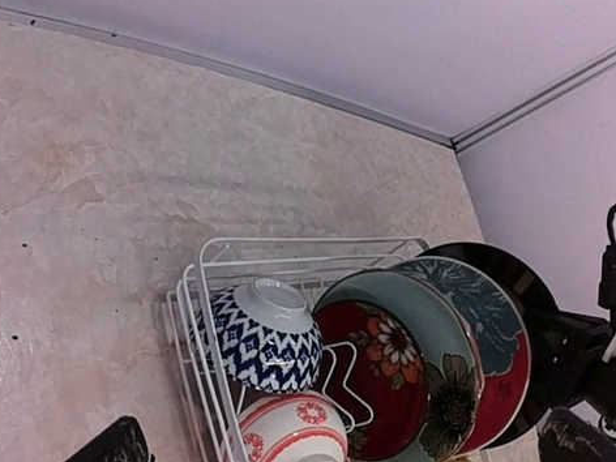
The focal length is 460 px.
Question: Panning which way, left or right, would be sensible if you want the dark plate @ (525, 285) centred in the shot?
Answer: right

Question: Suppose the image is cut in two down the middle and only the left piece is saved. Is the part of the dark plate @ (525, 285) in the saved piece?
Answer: no

